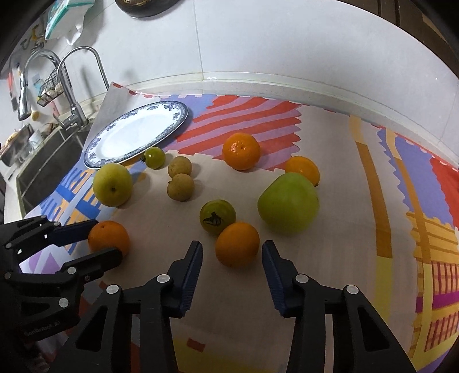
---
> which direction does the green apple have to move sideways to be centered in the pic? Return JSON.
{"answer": "right"}
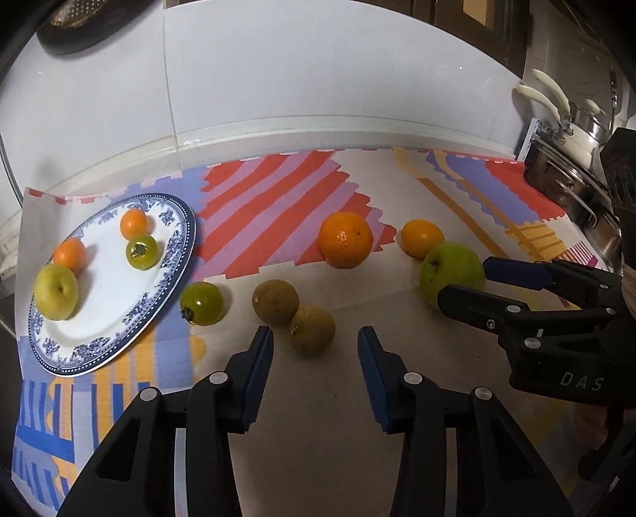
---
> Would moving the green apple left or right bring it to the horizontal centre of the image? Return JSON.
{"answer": "left"}
